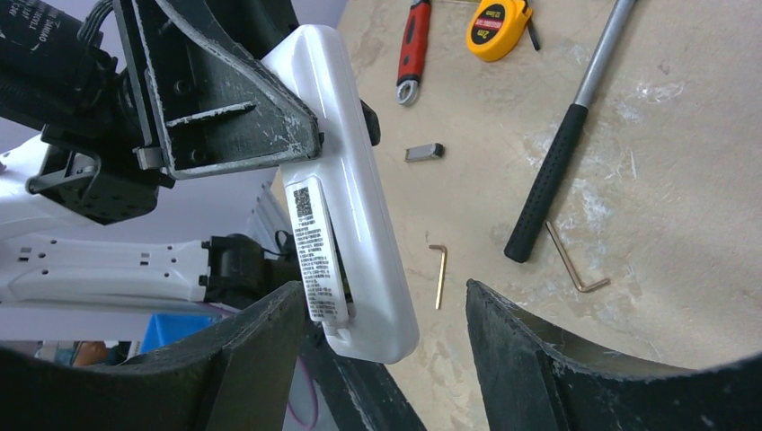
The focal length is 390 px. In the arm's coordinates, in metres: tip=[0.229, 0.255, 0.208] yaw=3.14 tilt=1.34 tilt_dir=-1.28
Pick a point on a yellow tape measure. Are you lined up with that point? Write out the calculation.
Yellow tape measure: at (500, 17)
Where the gripper would land if lowered straight down: (383, 289)
Offset right in the picture ~ -0.020 m, after correcting for the viewing angle (in raw pixels, the point is right of the landing spot)
Offset up in the picture ~ 0.279 m
Picture right, in the arm's axes = (cos(yaw), sin(yaw)) = (cos(3.14), sin(3.14)) = (-1.000, 0.002)
Picture up, in the arm's axes = (-sin(yaw), cos(yaw)) = (-0.002, -1.000)
Move = offset right * picture right + offset up * picture up = -0.020 * (-1.000, 0.002) + 0.279 * (-0.002, -1.000) = (0.019, -0.279) m
New position = tip + move = (0.229, 0.255) + (0.019, -0.279) = (0.248, -0.024) m
Length of the move = sqrt(0.019**2 + (-0.279)**2) = 0.280 m
Lined up (within 0.02 m)? 0.280 >= 0.02, so no
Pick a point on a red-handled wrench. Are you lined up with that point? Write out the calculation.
Red-handled wrench: at (416, 27)
Where the gripper would land if lowered straight down: (383, 289)
Offset right in the picture ~ -0.130 m, after correcting for the viewing angle (in raw pixels, the point is right of the landing spot)
Offset up in the picture ~ 0.361 m
Picture right, in the arm's axes = (cos(yaw), sin(yaw)) = (cos(3.14), sin(3.14)) = (-1.000, 0.002)
Picture up, in the arm's axes = (-sin(yaw), cos(yaw)) = (-0.002, -1.000)
Move = offset right * picture right + offset up * picture up = -0.130 * (-1.000, 0.002) + 0.361 * (-0.002, -1.000) = (0.129, -0.361) m
New position = tip + move = (0.229, 0.255) + (0.129, -0.361) = (0.358, -0.106) m
Length of the move = sqrt(0.129**2 + (-0.361)**2) = 0.383 m
Lined up (within 0.02 m)? 0.383 >= 0.02, so no
